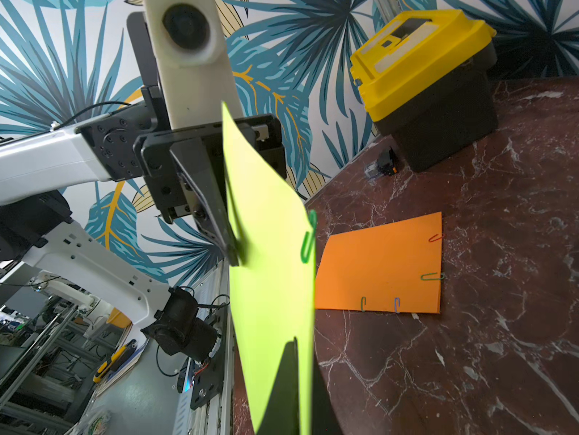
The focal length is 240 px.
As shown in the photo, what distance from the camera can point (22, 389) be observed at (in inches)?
69.87

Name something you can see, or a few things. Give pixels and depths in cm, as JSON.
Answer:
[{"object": "red clip", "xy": [436, 237], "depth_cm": 33.7}, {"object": "orange sheet", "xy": [376, 271], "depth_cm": 36.8}, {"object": "green clip", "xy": [432, 277], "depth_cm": 30.5}]

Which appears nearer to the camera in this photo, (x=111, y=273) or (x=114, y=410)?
(x=111, y=273)

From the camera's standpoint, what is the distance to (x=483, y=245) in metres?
0.290

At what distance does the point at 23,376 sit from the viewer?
1.654 meters

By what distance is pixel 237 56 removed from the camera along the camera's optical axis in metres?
0.591

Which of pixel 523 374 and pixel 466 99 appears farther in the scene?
pixel 466 99

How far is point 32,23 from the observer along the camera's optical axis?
0.507 meters

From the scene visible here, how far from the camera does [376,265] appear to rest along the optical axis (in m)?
0.376

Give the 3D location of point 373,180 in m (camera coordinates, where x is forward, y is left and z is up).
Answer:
(0.529, -0.185, 0.076)

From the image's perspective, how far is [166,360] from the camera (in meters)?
0.616

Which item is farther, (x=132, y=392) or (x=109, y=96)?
(x=132, y=392)

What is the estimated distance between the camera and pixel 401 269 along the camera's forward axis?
342mm

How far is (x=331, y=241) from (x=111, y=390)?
75.1 centimetres

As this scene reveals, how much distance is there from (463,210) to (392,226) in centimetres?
10.3

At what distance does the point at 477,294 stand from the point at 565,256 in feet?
0.274

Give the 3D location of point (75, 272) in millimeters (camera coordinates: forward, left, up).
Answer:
(365, 311, -74)

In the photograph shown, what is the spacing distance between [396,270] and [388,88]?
25.3cm
